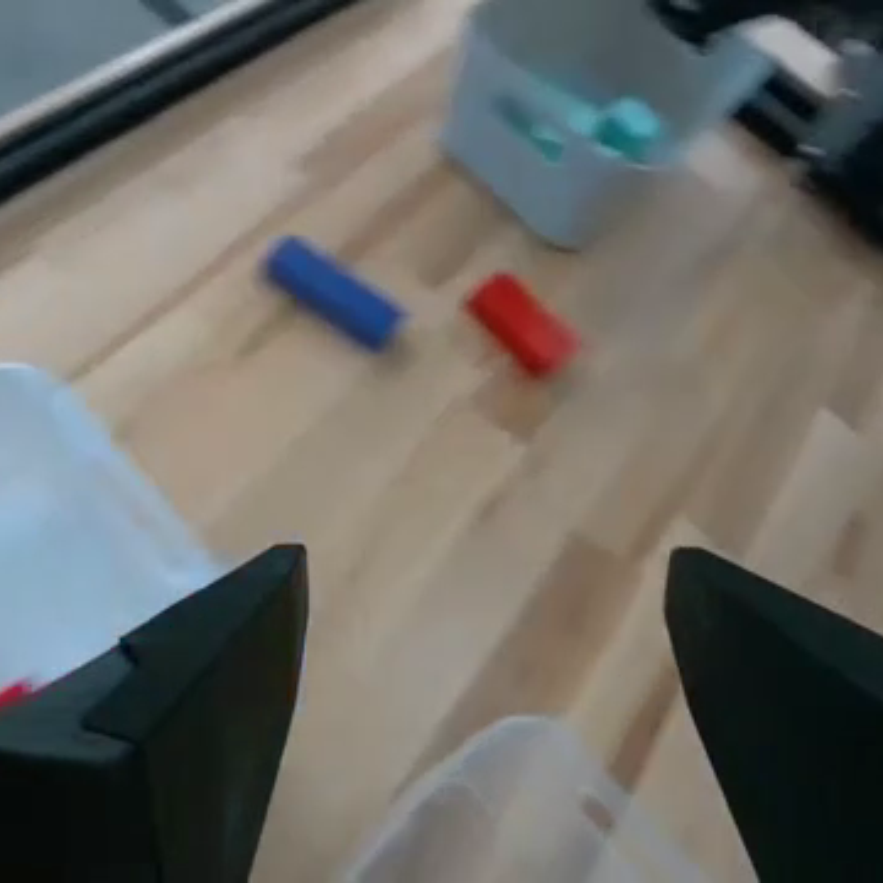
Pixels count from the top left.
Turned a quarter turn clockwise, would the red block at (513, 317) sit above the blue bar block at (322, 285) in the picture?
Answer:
No.
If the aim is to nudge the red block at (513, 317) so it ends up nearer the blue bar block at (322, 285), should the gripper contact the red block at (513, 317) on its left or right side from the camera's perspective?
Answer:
Right.
